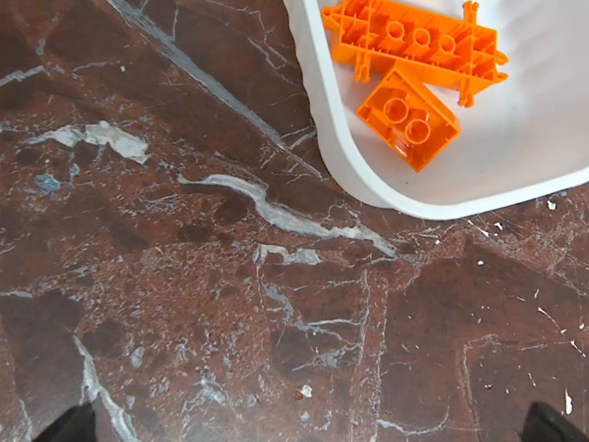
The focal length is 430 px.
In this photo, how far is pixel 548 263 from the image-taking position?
269mm

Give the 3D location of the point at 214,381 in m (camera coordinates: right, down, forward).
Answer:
(-0.039, 0.074, 0.221)

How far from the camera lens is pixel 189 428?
0.22m

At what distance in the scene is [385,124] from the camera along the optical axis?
23.9cm

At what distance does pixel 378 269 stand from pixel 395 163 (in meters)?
0.06

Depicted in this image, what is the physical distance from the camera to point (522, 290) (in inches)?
10.37

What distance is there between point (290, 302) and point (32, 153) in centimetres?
14.6

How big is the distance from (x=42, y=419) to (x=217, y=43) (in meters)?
0.19

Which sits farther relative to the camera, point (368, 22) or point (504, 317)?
point (504, 317)

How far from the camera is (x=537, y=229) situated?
0.27 meters

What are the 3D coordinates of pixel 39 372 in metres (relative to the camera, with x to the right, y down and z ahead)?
(-0.117, 0.064, 0.206)

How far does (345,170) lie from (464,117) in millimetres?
115

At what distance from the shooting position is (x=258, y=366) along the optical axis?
0.742 ft

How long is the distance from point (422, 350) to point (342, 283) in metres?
0.06

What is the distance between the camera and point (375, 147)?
0.25 metres

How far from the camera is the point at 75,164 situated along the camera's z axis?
0.21 meters

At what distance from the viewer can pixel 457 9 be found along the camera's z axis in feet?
0.87

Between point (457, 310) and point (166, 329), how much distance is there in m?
0.16

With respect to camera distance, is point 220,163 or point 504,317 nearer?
point 220,163

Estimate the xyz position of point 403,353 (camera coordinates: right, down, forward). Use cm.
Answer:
(6.2, 6.9, 24.4)
